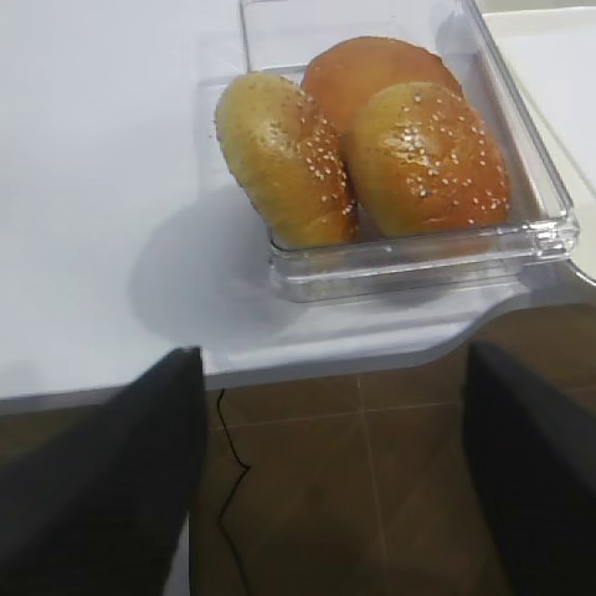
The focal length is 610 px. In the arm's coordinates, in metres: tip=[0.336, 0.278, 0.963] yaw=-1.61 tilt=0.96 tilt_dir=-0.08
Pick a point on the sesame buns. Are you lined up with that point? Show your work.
Sesame buns: at (359, 157)
Where the gripper would land if lowered vertically: (311, 536)
Offset right in the picture ~ 0.017 m
Offset up in the picture ~ 0.133 m
Picture right, in the arm's axes = (cos(yaw), sin(yaw)) = (cos(-1.61), sin(-1.61)) = (-0.039, -0.999)
Picture up, in the arm's axes = (-sin(yaw), cos(yaw)) = (0.999, -0.039)
Move = offset right * picture right + offset up * picture up = 0.017 * (-0.039, -0.999) + 0.133 * (0.999, -0.039) = (0.132, -0.022) m
Target = tip + move = (0.336, 0.278) + (0.132, -0.022) = (0.468, 0.256) m
Length of the move = sqrt(0.132**2 + (-0.022)**2) = 0.134 m
Lined up (within 0.02 m)? 0.134 >= 0.02, so no
